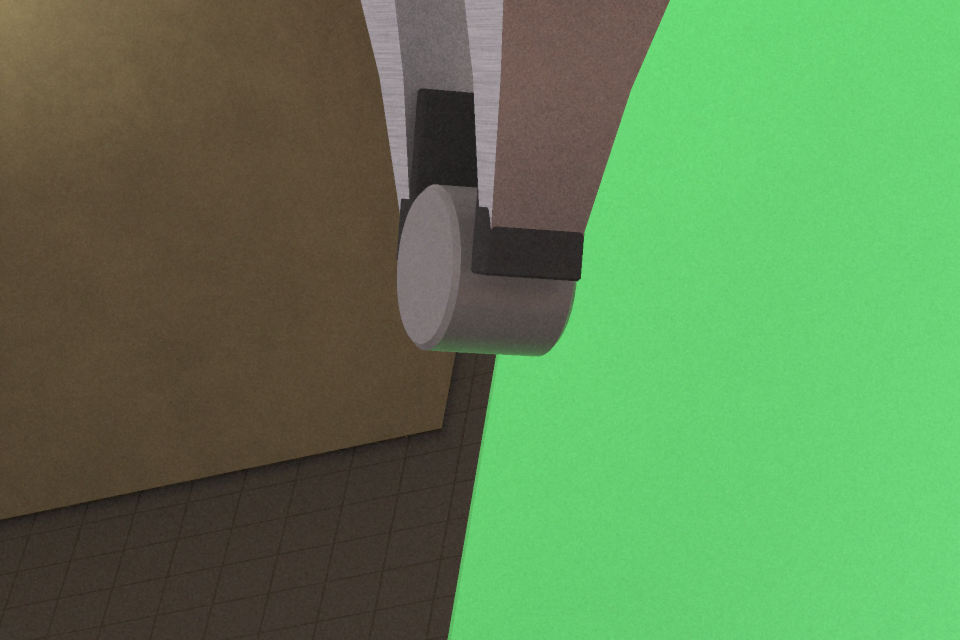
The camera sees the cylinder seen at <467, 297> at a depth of six hundred twenty-five millimetres.
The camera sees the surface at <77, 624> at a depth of two thousand six hundred eighty-six millimetres.
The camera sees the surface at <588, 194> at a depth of six hundred twenty-one millimetres.
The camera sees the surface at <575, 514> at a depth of one thousand eight millimetres.
